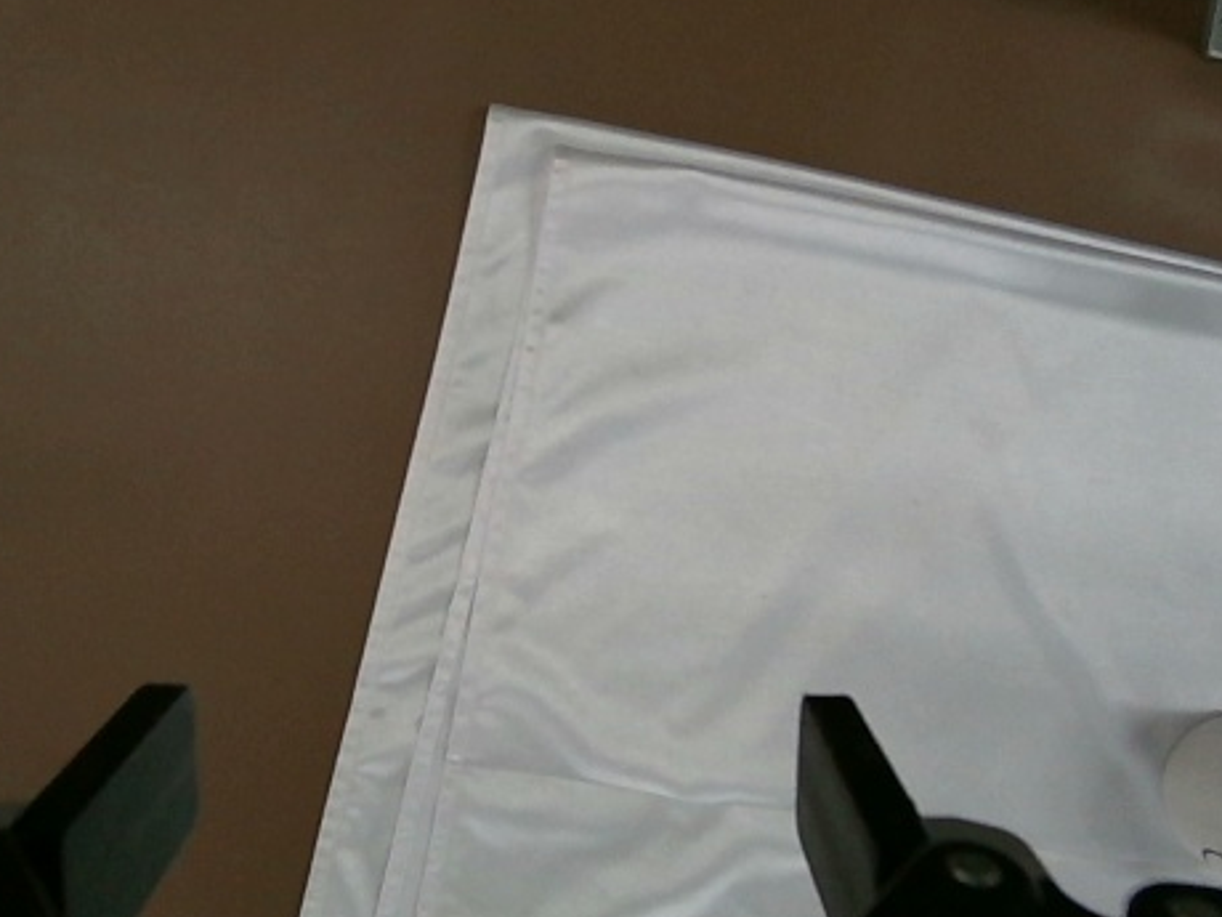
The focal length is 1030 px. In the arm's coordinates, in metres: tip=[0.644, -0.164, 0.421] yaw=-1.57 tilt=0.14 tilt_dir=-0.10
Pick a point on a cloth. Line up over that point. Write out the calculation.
Cloth: at (777, 434)
Where the gripper would land: (538, 501)
Offset right in the image ≈ 0.137 m
Offset up in the image ≈ 0.035 m
Image right, in the arm's axes = (cos(yaw), sin(yaw)) = (cos(-1.57), sin(-1.57)) = (0.001, -1.000)
Image up, in the arm's axes = (-sin(yaw), cos(yaw)) = (1.000, 0.001)
Move = offset right × image right + offset up × image up = 0.137 × (0.001, -1.000) + 0.035 × (1.000, 0.001) = (0.035, -0.137) m
New position = tip + move = (0.644, -0.164) + (0.035, -0.137) = (0.679, -0.301) m
Length of the move = √(0.035² + (-0.137)²) = 0.141 m
Lined up before moving (within 0.02 m)? 0.141 ≥ 0.02, so no
